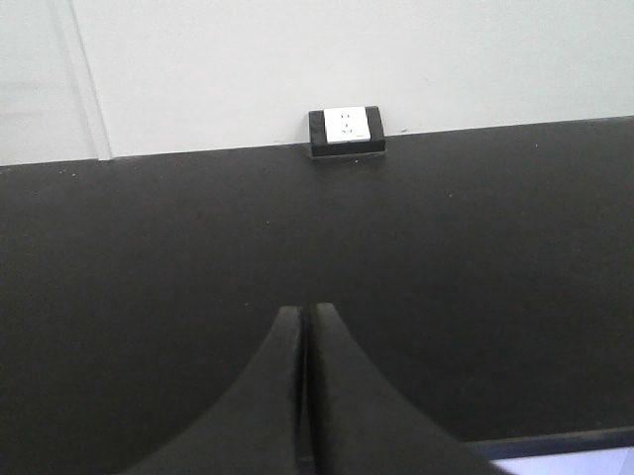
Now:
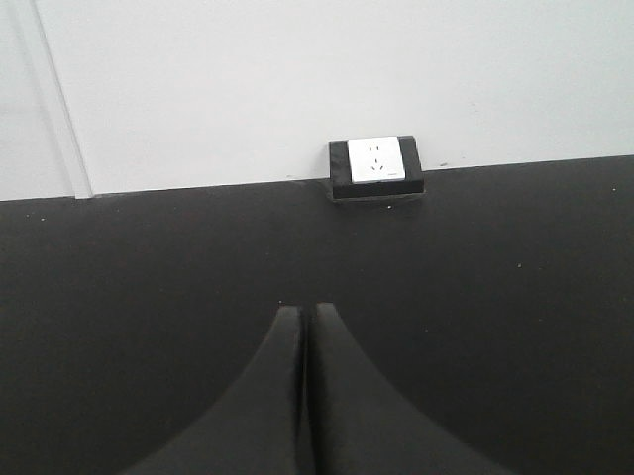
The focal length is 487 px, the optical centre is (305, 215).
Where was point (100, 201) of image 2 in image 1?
[119, 162]
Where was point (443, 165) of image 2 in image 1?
[403, 131]
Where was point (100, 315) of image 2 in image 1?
[131, 233]
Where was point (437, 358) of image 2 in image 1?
[381, 250]
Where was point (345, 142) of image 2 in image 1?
[321, 111]
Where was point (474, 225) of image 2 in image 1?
[421, 171]
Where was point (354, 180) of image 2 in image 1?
[328, 141]
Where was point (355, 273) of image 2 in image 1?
[326, 203]
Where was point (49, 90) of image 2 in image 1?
[78, 68]
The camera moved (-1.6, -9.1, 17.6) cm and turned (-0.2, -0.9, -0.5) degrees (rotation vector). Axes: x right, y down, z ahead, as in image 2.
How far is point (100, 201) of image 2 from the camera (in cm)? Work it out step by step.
Match in image 1: (119, 162)
Lens distortion: small
With the camera's turn undone = (119, 162) rotated by (0.2, 0.9, 0.5) degrees = (128, 159)
Parallax in y = 159 - 201 = -42 px
Pixels from centre = 159 - 215 = -56 px
Depth = (focal length · move down - pixels from centre · move ahead) / parallax = (487 · (-9.1) - (-56) · 17.6) / (-42) = (-4431.7 - (-985.6)) / (-42) = -3446.1 / (-42) = 82.0 cm
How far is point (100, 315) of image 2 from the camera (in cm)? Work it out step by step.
Match in image 1: (131, 233)
Lens distortion: small
With the camera's turn undone = (131, 233) rotated by (0.2, 0.9, 0.5) degrees = (139, 230)
Parallax in y = 230 - 315 = -85 px
Pixels from centre = 230 - 215 = 15 px
Depth = (focal length · move down - pixels from centre · move ahead) / parallax = (487 · (-9.1) - 15 · 17.6) / (-85) = (-4431.7 - 264) / (-85) = -4695.7 / (-85) = 55.2 cm
